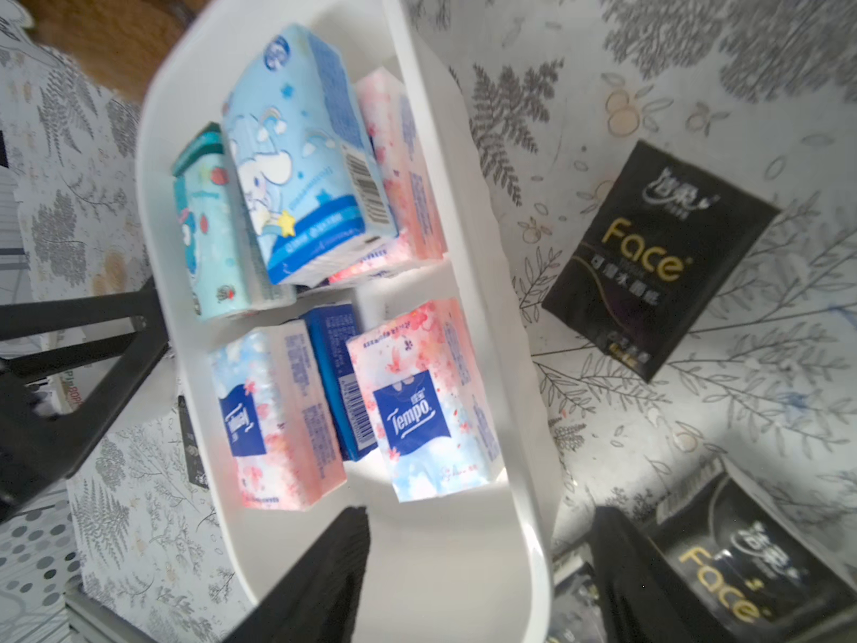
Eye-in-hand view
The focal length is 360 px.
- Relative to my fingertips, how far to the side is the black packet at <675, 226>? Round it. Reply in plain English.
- Seen from the wrist camera, the black packet at <675, 226> is offset from the fingertips by 0.06 m right.
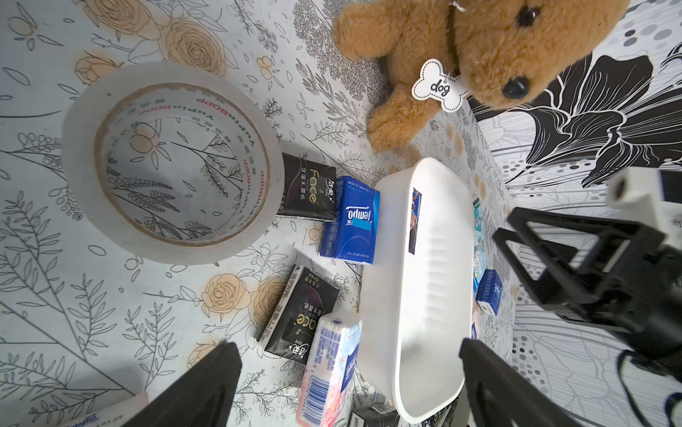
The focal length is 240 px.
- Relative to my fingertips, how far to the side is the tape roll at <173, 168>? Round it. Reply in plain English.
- Seen from the wrist camera, the tape roll at <173, 168> is offset from the fingertips by 0.11 m left.
